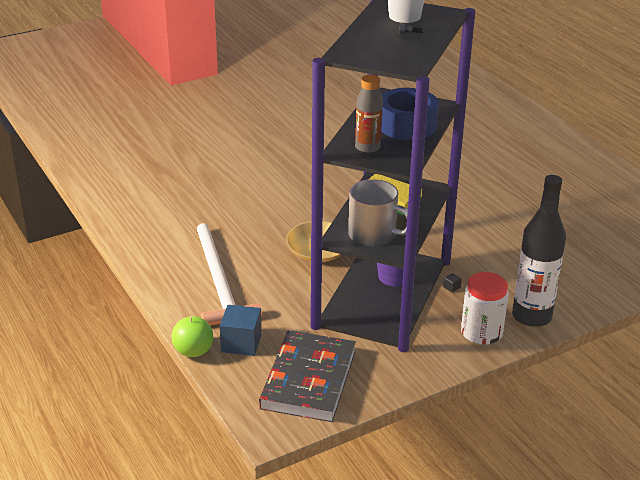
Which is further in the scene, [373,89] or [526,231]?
[526,231]

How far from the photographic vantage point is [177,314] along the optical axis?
203.4cm

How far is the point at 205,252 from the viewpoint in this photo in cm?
217.0

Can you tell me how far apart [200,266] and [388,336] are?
0.428 meters

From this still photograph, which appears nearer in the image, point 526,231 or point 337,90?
point 526,231

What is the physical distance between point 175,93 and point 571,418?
4.472ft

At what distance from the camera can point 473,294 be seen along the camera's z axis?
1919 millimetres

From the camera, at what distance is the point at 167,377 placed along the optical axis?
3017 mm

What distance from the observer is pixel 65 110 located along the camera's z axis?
2.692 meters

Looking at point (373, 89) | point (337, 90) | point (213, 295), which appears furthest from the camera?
point (337, 90)

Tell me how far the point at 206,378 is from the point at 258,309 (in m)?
0.159

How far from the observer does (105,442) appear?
2810 mm

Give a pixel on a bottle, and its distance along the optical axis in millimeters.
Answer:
[540, 260], 1931 millimeters

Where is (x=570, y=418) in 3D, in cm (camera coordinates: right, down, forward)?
(67.5, 48.1, 290.2)

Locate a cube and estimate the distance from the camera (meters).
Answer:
(240, 330), 1.910 meters

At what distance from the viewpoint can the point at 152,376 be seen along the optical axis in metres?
3.020

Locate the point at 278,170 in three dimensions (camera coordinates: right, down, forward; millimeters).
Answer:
(-95, -159, 2467)

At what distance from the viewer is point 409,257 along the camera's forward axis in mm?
1831

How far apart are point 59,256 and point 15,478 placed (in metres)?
0.955
